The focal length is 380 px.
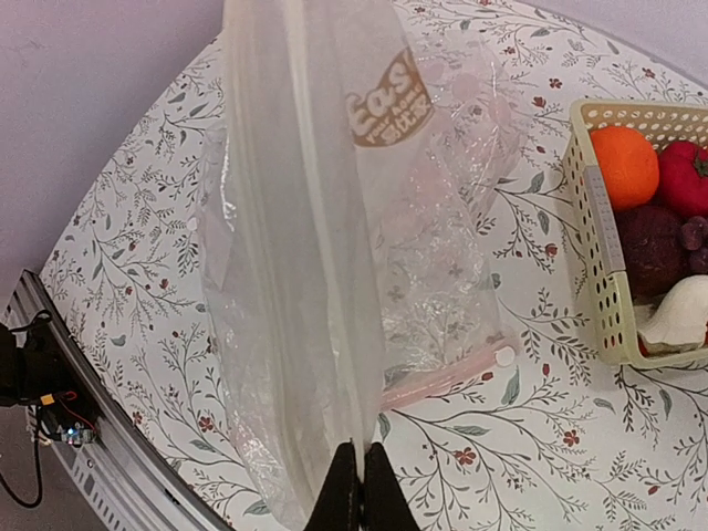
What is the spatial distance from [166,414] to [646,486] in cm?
45.1

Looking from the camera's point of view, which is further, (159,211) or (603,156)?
(159,211)

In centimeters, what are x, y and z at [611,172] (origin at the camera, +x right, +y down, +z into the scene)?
(19.8, -7.1, 24.0)

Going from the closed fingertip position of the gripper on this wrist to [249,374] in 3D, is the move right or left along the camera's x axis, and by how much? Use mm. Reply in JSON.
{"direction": "left", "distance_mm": 96}

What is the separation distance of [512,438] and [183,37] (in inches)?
27.90

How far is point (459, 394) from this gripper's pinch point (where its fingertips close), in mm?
208

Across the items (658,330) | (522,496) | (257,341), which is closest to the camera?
(658,330)

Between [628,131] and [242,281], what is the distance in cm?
37.0

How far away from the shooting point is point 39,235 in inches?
17.84

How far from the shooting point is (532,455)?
249 millimetres

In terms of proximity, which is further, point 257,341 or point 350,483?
point 257,341

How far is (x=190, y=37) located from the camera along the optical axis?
1.702ft

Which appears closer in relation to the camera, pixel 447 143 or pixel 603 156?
pixel 603 156

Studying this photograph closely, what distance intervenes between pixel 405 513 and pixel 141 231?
0.448 meters

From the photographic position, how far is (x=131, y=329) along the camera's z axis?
0.367 meters

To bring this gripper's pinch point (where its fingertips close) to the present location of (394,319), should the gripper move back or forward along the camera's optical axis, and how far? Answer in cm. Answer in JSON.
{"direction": "forward", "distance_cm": 21.1}

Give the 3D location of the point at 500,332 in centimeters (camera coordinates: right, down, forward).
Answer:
(11.7, 5.5, 28.7)

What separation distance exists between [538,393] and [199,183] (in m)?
0.405

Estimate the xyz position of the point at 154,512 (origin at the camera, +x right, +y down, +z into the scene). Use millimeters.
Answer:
(-209, 258, 293)

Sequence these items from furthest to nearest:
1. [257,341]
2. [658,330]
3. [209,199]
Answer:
[209,199]
[257,341]
[658,330]

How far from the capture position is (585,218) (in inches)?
10.80

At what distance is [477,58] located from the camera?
38.1 centimetres

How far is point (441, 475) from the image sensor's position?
0.261 m

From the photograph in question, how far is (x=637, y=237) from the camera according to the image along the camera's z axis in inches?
8.79

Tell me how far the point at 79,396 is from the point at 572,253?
1.784 feet

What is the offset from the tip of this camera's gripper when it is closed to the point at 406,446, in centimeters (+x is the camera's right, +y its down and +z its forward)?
(3.9, 9.3, 18.1)

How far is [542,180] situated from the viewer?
0.318 meters
